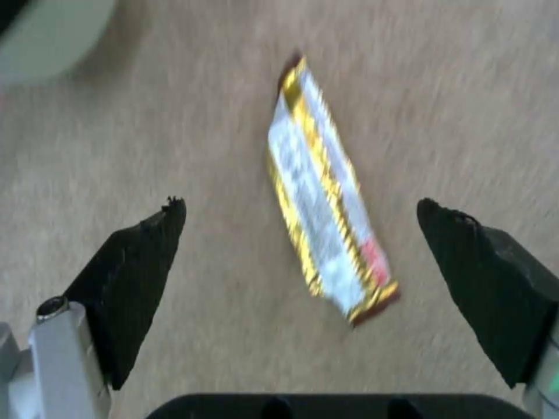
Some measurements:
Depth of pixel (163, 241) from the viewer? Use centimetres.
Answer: 10.4 cm
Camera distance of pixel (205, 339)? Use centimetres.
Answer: 28.0 cm
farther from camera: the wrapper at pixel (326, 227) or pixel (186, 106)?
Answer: pixel (186, 106)
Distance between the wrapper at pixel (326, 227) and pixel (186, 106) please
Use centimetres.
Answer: 19.0 cm
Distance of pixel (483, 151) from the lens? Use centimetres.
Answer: 27.1 cm
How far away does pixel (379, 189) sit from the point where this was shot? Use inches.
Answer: 11.0 in
